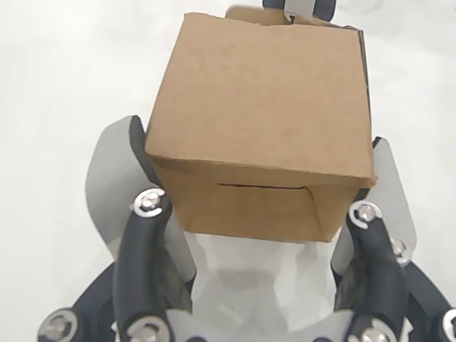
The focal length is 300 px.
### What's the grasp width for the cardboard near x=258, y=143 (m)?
0.080 meters

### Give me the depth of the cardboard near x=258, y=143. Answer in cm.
10.4 centimeters

